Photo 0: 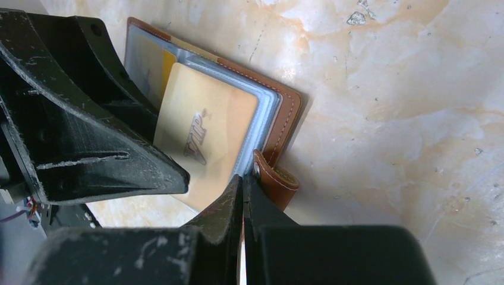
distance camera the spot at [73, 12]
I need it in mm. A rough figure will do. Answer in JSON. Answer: {"result_mm": 288}
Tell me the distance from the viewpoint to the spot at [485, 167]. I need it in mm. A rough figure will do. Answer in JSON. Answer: {"result_mm": 93}
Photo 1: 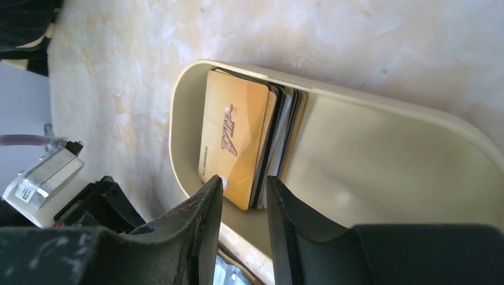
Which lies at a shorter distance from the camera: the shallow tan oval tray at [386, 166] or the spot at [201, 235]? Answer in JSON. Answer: {"result": "spot at [201, 235]"}
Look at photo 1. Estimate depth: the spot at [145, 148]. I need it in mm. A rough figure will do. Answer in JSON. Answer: {"result_mm": 316}
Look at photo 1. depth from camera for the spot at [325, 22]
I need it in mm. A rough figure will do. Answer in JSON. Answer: {"result_mm": 147}
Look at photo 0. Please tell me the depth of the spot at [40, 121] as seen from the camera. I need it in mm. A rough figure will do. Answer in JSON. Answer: {"result_mm": 136}
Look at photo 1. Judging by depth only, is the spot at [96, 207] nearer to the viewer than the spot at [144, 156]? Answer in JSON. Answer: {"result": true}
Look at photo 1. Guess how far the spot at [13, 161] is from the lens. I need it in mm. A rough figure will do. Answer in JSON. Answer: {"result_mm": 633}
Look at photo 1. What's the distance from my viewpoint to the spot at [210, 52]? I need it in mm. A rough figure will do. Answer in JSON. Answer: {"result_mm": 213}
